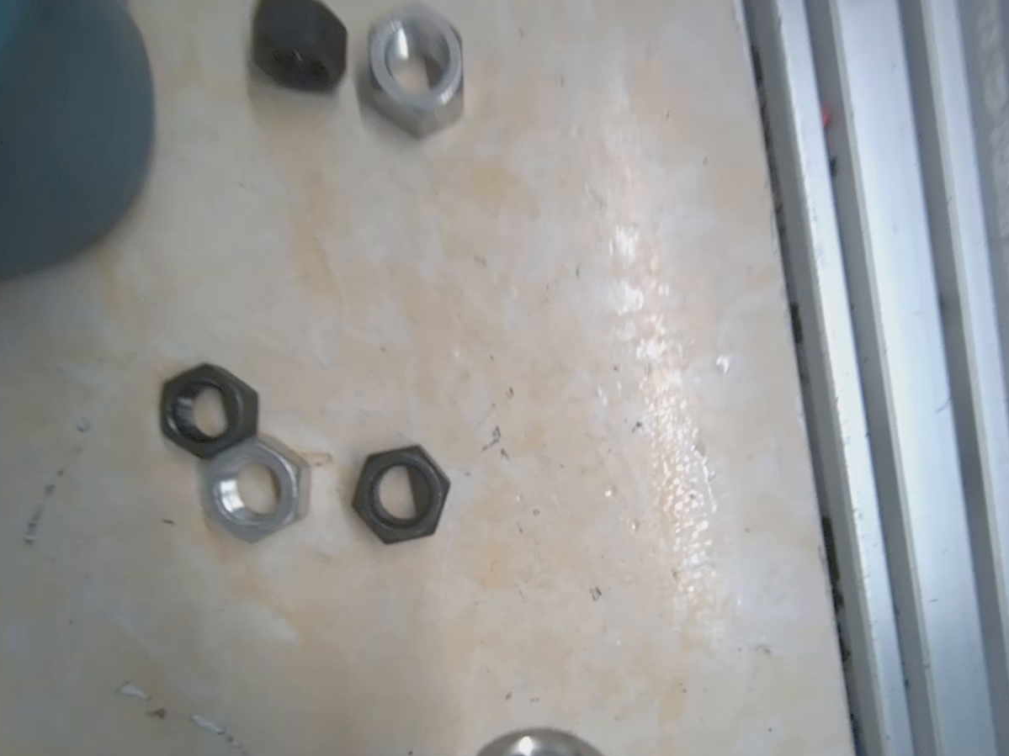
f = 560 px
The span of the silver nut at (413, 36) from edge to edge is 25 mm.
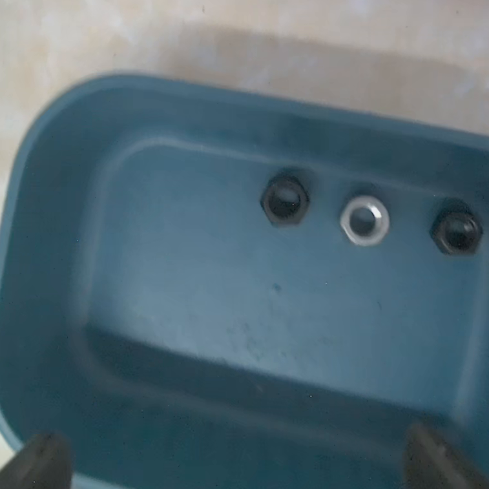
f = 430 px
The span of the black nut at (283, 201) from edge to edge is 24 mm.
